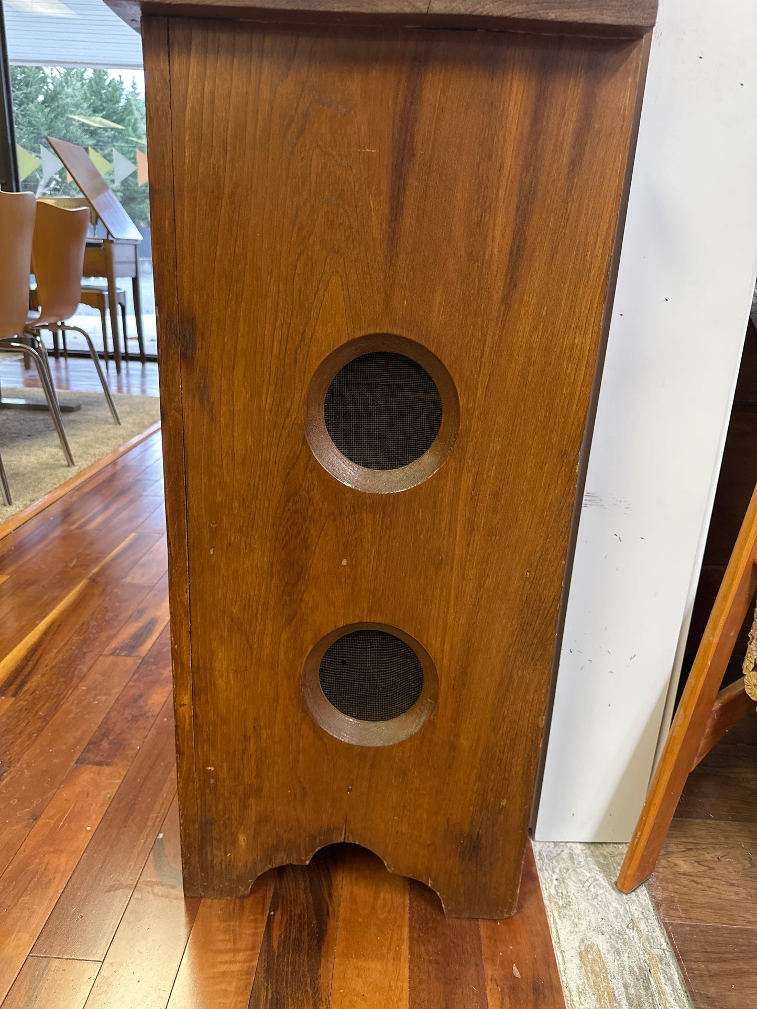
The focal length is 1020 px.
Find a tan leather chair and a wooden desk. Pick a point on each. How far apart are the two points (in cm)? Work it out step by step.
Tan leather chair: at (62, 276), depth ≈ 352.5 cm
Wooden desk: at (117, 239), depth ≈ 497.0 cm
Gap in the image plane ≈ 53.7 cm
Depth gap = 497.0 - 352.5 = 144.5 cm
Straight-line distance = √(gap in the image plane² + depth gap²) = √(53.7² + 144.5²) = 154.2 cm
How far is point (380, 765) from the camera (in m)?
1.61
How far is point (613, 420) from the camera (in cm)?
163.6
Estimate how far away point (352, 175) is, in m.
1.38
